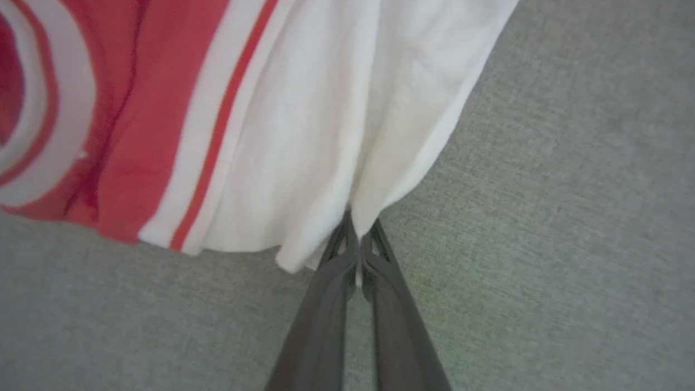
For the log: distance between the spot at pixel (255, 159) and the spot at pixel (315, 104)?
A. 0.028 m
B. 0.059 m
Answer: A. 0.028 m
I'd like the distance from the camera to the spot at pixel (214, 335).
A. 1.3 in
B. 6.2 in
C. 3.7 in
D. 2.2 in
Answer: C. 3.7 in
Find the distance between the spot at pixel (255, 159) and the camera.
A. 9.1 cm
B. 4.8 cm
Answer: A. 9.1 cm
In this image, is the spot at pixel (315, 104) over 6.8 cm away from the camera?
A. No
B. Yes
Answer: B. Yes
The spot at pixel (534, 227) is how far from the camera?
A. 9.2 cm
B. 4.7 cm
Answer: A. 9.2 cm
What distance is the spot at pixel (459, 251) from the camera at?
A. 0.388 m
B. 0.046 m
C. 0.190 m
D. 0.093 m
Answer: D. 0.093 m
